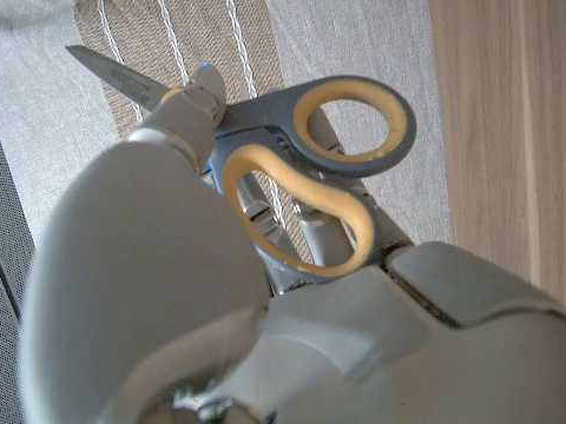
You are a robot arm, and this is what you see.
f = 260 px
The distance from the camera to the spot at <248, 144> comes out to 4.2 inches.
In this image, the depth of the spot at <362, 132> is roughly 17.0 inches.
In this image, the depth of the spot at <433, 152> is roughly 16.9 inches.
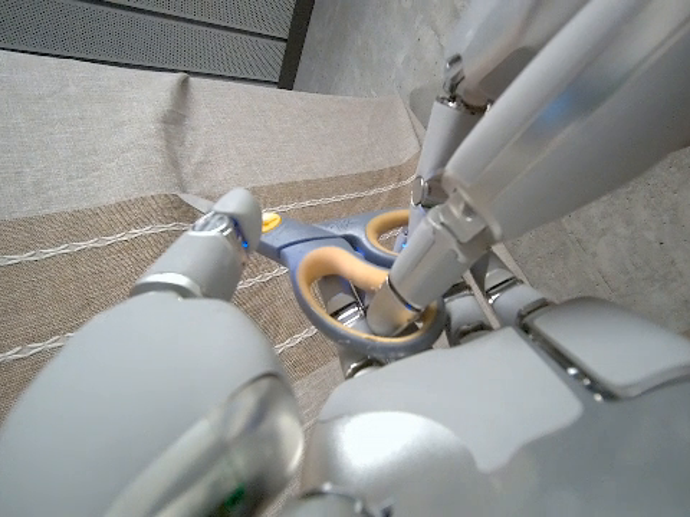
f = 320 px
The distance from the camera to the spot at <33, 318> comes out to 15.6 inches.
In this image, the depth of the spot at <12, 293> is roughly 15.8 inches.
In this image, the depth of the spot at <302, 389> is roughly 19.2 inches.
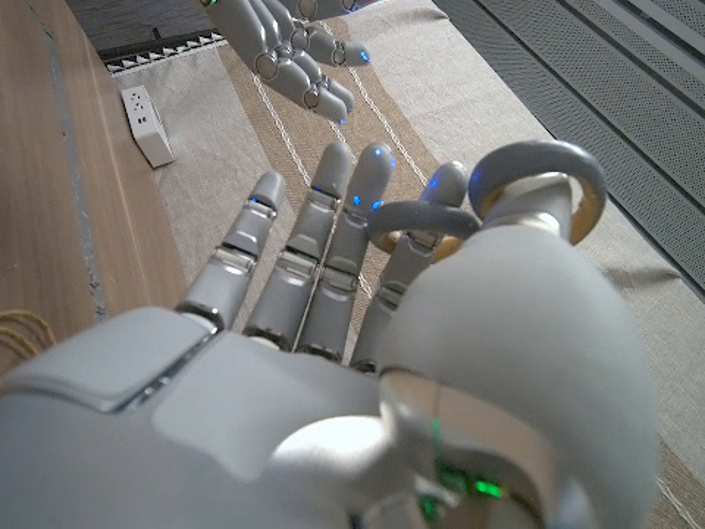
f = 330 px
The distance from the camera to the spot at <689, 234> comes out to 44.2 inches.
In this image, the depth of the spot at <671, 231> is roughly 46.1 inches.
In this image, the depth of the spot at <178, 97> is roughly 30.3 inches.
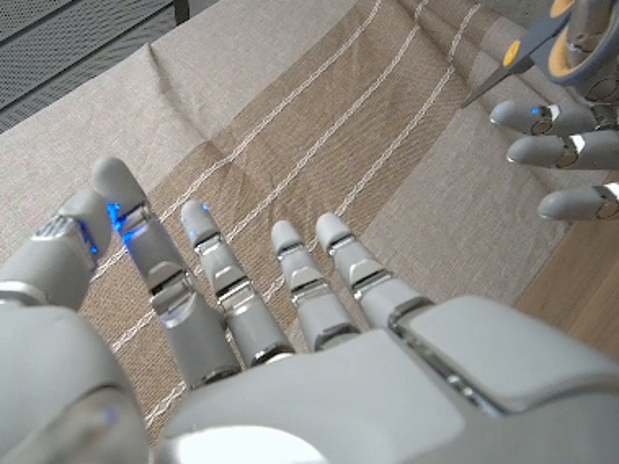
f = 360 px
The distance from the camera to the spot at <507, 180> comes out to 30.7 inches.
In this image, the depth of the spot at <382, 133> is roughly 30.3 inches.
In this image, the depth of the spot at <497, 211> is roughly 29.3 inches.
